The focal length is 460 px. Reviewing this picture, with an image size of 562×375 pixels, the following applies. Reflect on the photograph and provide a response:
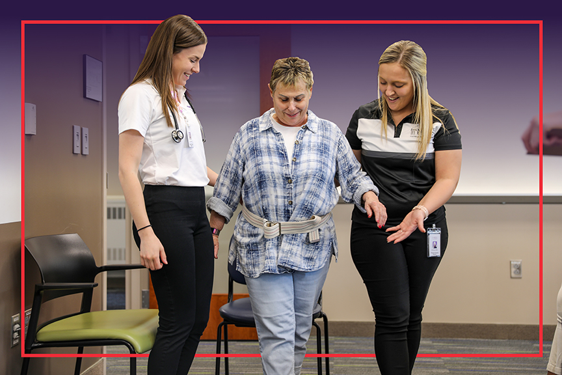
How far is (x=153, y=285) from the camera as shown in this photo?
1.45m

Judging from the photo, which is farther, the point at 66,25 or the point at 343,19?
the point at 343,19

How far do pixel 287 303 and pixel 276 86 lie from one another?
706 millimetres

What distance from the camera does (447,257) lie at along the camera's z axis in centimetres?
302

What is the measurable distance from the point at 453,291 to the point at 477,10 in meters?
1.76

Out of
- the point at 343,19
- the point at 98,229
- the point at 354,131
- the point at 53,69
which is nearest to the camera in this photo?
the point at 354,131

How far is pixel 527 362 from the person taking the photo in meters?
2.64

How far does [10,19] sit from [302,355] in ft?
5.62

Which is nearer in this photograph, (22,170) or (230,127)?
(22,170)

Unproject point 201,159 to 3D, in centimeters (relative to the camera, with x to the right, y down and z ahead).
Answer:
(-26, -9, 149)

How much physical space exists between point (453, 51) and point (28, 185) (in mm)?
2601

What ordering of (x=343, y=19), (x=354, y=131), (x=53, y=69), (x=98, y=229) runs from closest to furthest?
(x=354, y=131)
(x=53, y=69)
(x=98, y=229)
(x=343, y=19)

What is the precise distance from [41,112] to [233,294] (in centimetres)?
168

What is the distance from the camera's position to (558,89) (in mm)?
2963

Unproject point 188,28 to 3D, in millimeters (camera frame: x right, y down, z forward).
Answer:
(-280, -481, 1398)

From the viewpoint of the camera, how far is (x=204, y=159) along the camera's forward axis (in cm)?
154

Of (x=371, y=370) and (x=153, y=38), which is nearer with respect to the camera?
(x=153, y=38)

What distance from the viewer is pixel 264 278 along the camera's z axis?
1.54 meters

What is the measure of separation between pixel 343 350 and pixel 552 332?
138 centimetres

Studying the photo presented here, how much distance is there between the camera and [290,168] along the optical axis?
1.51 m

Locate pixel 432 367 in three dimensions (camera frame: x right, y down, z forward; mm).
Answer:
(840, 995, 2557)

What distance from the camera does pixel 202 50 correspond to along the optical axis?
146 centimetres

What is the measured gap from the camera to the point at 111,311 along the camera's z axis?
6.28ft
